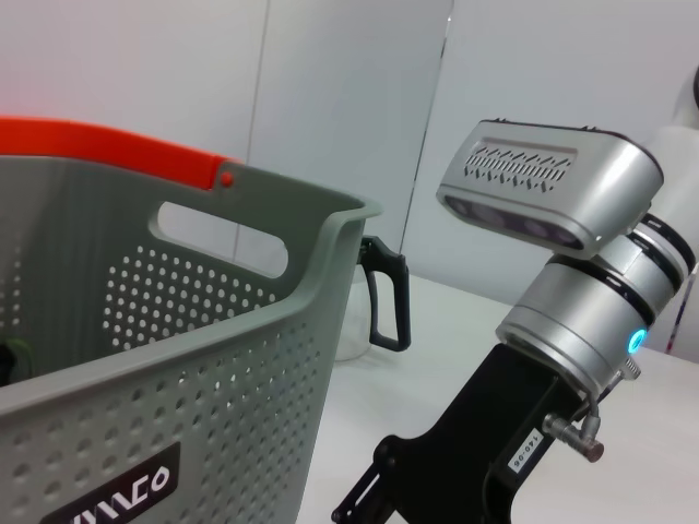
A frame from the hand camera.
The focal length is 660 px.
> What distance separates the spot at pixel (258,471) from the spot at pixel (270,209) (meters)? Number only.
0.159
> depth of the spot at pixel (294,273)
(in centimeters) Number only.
39.4
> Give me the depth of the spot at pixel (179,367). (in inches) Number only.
9.1
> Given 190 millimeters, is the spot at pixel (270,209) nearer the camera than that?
no
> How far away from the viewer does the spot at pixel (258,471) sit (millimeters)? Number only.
307
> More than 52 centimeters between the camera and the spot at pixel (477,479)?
no
